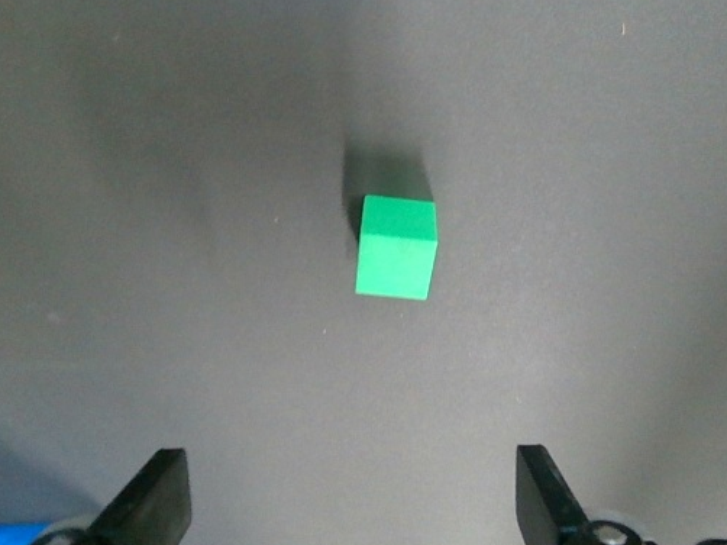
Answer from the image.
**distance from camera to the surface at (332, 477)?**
Maybe 432mm.

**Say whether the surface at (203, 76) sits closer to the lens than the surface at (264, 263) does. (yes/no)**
Yes

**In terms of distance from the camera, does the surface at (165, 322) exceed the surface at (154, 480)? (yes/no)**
Yes

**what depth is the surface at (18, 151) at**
Estimated at 272mm.

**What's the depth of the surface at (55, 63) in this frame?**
About 245mm.

